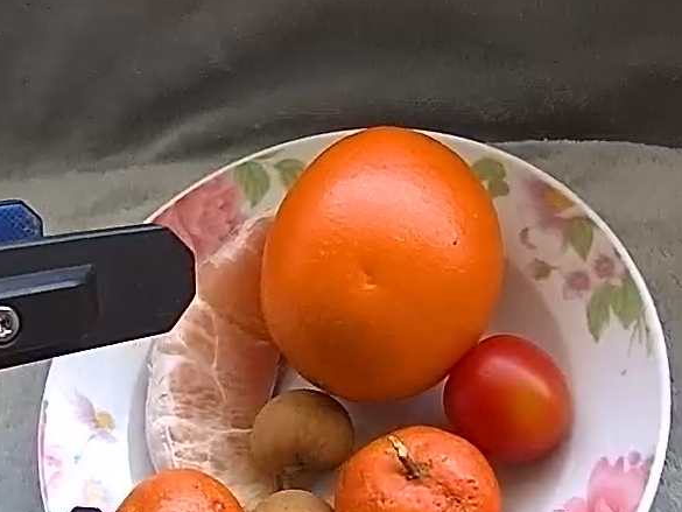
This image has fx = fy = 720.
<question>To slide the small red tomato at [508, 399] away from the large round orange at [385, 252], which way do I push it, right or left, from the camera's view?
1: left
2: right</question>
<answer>2</answer>
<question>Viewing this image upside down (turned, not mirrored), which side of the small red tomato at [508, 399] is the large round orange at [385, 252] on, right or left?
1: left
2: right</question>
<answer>2</answer>
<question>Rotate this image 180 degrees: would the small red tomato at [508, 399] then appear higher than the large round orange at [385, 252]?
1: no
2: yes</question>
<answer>2</answer>
